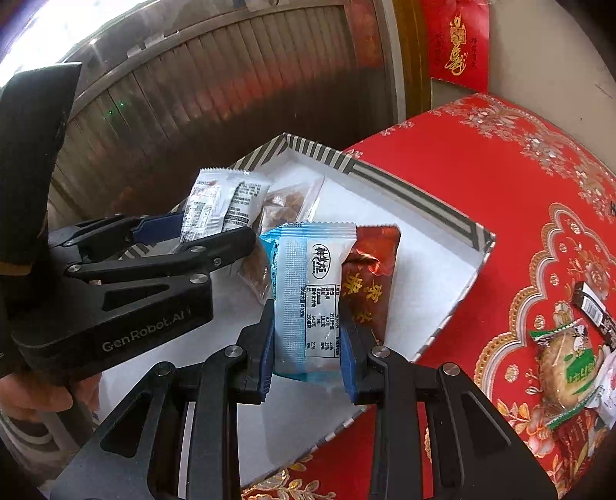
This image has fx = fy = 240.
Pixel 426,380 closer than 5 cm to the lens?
nope
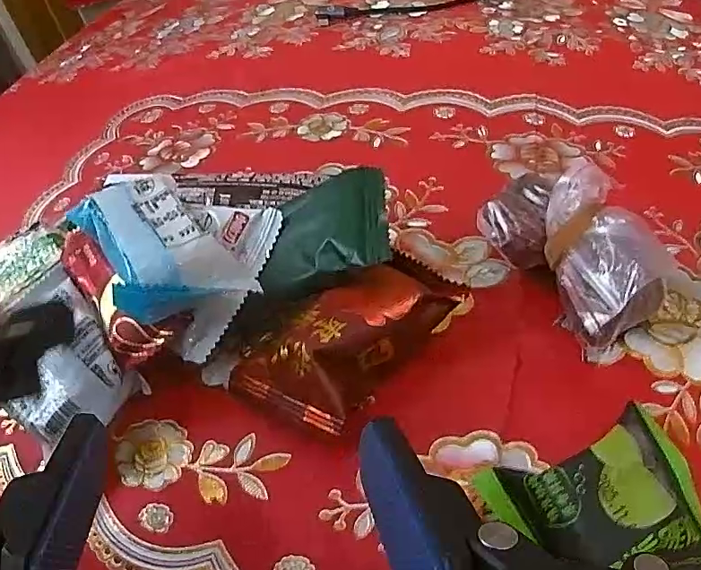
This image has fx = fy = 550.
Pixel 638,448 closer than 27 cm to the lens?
yep
